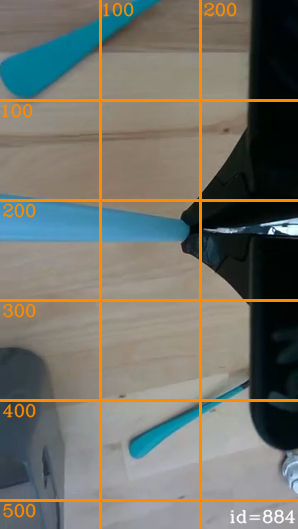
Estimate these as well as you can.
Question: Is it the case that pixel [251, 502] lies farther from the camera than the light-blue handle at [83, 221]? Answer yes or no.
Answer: yes

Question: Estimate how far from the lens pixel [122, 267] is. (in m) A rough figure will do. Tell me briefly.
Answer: Estimated at 0.19 m.

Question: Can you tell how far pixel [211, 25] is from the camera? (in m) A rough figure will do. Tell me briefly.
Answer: It's roughly 0.16 m from the lens.

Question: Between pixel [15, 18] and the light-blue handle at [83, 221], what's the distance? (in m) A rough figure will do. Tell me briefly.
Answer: Approximately 0.14 m.

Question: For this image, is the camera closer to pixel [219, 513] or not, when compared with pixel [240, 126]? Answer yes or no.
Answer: no

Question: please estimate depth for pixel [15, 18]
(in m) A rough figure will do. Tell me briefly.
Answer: It's about 0.14 m away.

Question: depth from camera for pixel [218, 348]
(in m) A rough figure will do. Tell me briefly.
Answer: The camera is 0.22 m from pixel [218, 348].

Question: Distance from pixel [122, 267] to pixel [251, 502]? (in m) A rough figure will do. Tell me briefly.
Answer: roughly 0.28 m

